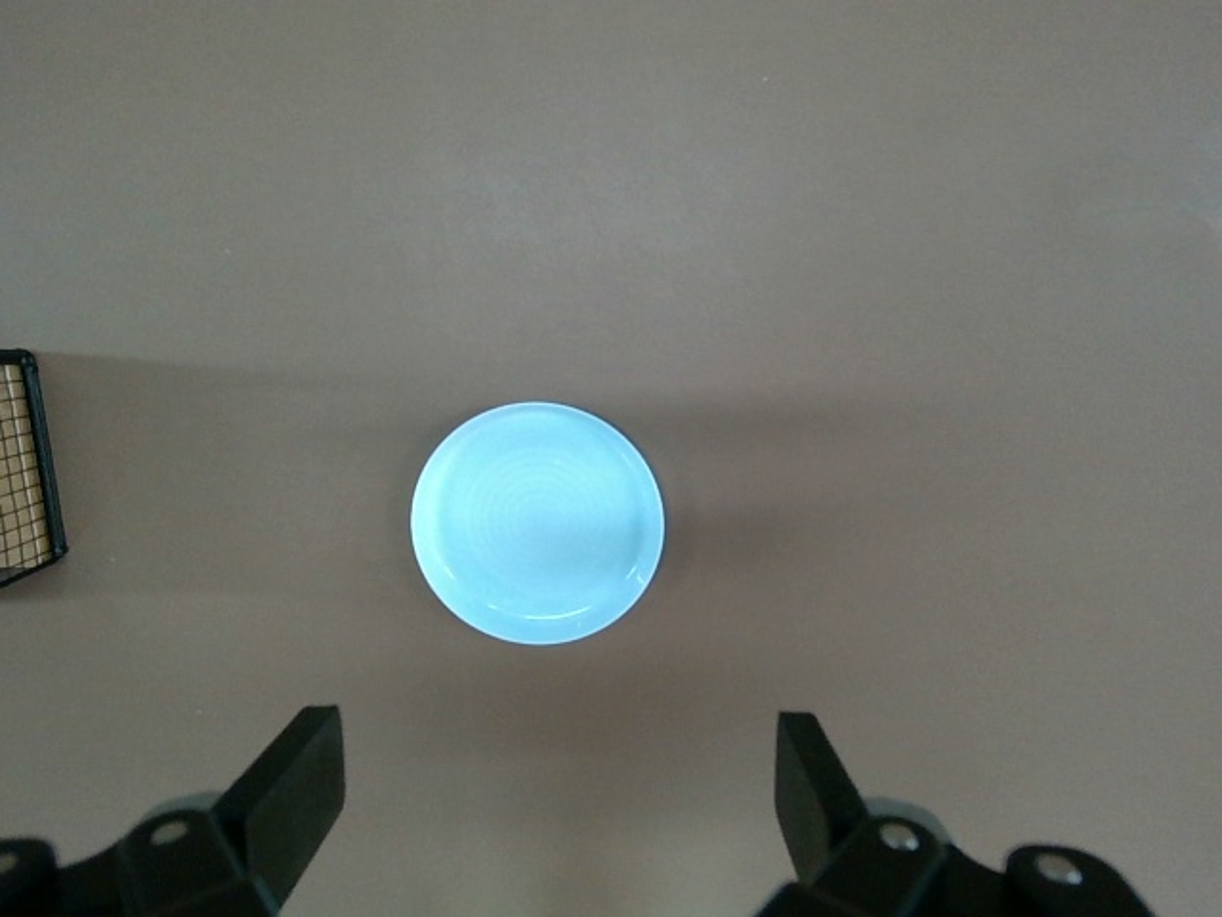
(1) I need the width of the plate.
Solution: 18.7 centimeters
